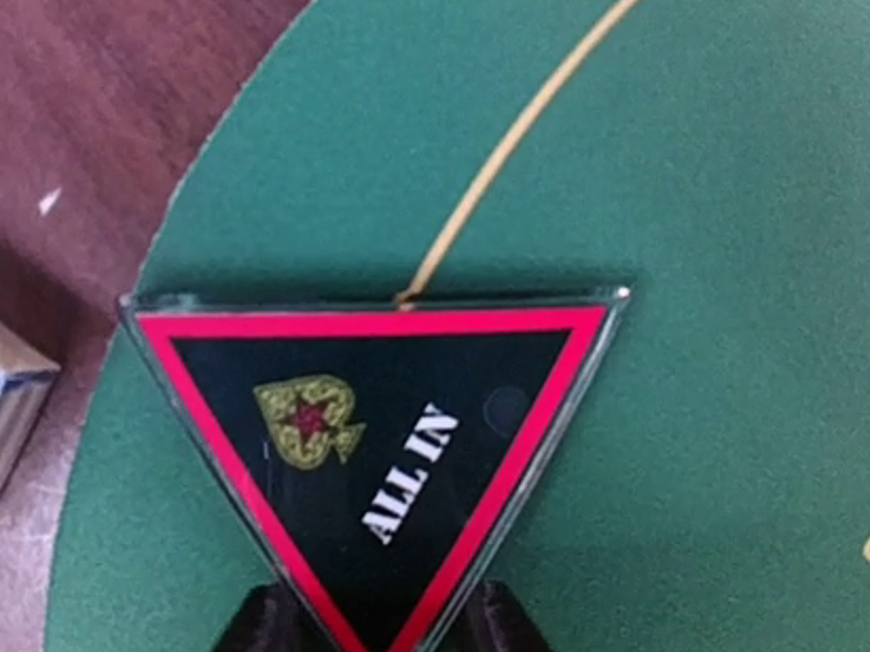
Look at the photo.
how far to strafe and how far to raise or lower to aim at the red-black triangle marker at x=379, y=441
=> 0 mm to the left, 28 mm up
How deep is the red-black triangle marker at x=379, y=441 relative to the fingertips, in the gripper's pointing direction?
=> Approx. 7 mm
